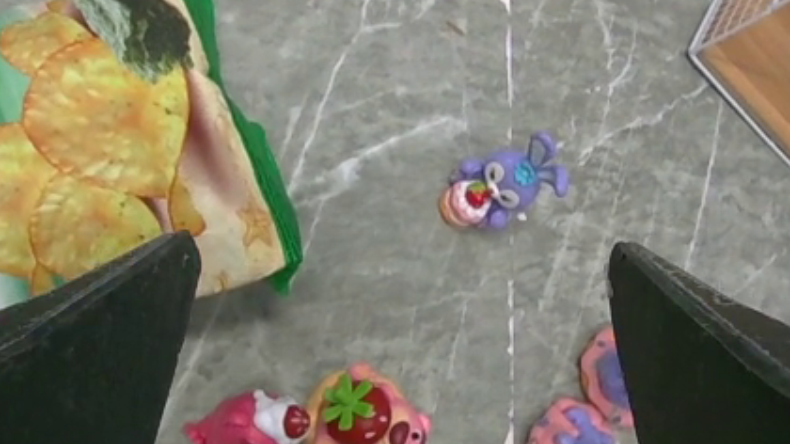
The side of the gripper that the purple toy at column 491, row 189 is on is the right.
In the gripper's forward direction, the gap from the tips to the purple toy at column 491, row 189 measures 0.179 m.
